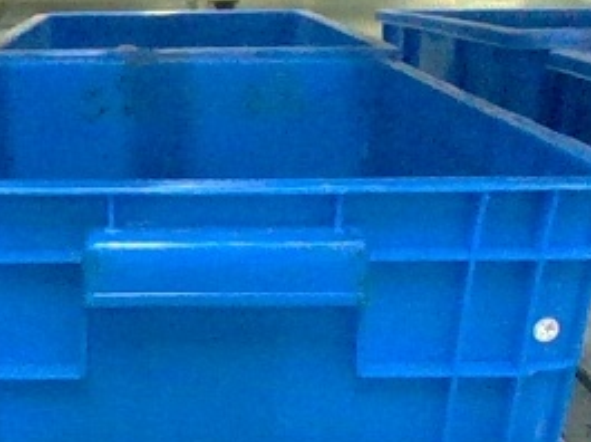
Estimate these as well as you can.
Q: Report the point-to-point distance between pixel <567, 378> and pixel <389, 338>.
Options: 5.3 cm | 11.8 cm | 7.9 cm
A: 7.9 cm
Q: Tell me the distance from the camera to pixel <522, 418>.
Options: 37.8 cm | 67.9 cm
A: 37.8 cm
Q: how far away is pixel <418, 327> from the camera in this shot
Options: 36.0 cm | 16.6 cm | 168.6 cm | 77.9 cm
A: 36.0 cm
